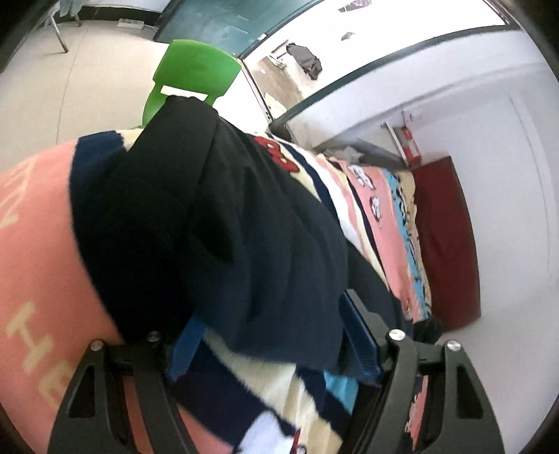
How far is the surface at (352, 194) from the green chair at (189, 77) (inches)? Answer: ~20.8 in
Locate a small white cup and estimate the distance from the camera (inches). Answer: not visible
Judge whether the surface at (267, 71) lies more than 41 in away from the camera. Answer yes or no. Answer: yes
